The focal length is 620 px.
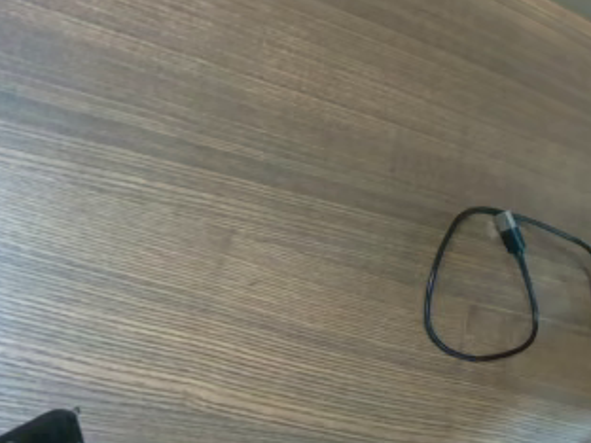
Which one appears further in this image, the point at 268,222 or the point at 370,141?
the point at 370,141

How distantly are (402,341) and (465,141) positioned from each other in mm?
156

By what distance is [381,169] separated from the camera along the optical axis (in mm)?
409

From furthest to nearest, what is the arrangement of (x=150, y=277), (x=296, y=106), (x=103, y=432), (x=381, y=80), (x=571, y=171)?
(x=571, y=171)
(x=381, y=80)
(x=296, y=106)
(x=150, y=277)
(x=103, y=432)

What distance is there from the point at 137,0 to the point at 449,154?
22.4 centimetres

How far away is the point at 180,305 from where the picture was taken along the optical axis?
348 mm

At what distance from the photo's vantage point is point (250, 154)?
38.3 centimetres

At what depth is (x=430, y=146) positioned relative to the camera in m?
0.426

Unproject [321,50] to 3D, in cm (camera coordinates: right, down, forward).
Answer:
(1.9, -11.5, 41.8)

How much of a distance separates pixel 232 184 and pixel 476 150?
0.182 meters

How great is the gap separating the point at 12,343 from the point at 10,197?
0.074 metres

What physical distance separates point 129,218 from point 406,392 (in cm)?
19.2

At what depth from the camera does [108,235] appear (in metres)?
0.347

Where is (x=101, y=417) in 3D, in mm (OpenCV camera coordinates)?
(-96, 99, 323)

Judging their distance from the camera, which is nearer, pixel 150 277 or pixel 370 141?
pixel 150 277

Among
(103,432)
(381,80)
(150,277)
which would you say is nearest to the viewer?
(103,432)

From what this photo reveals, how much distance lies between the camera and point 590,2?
1.660ft

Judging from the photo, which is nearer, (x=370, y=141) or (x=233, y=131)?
(x=233, y=131)

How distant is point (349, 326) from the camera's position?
0.374 metres

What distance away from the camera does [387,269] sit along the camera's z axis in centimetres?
39.1

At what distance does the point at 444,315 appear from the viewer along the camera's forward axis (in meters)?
0.395

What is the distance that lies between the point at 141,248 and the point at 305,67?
0.160 meters

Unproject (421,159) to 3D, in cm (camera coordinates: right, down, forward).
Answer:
(8.8, -4.3, 42.1)
